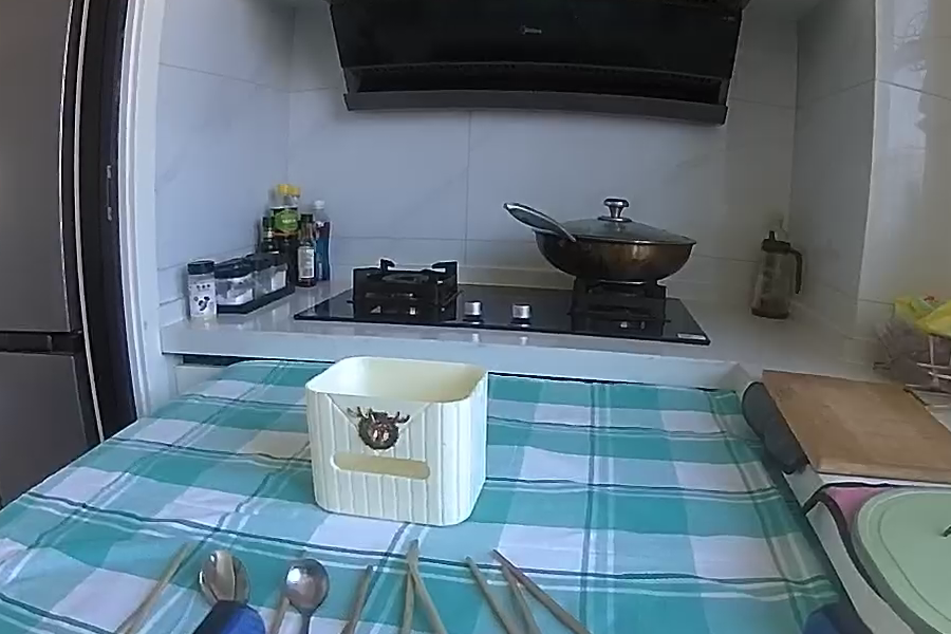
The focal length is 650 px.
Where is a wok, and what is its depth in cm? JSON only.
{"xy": [609, 245], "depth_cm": 113.4}
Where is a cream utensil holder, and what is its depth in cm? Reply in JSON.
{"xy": [397, 431], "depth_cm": 57.9}
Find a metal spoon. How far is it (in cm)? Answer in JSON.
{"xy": [304, 579], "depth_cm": 48.2}
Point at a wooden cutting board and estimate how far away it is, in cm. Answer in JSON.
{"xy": [850, 427], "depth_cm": 67.6}
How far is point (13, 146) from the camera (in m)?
0.919
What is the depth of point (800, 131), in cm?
133.5
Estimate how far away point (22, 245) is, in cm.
98.6
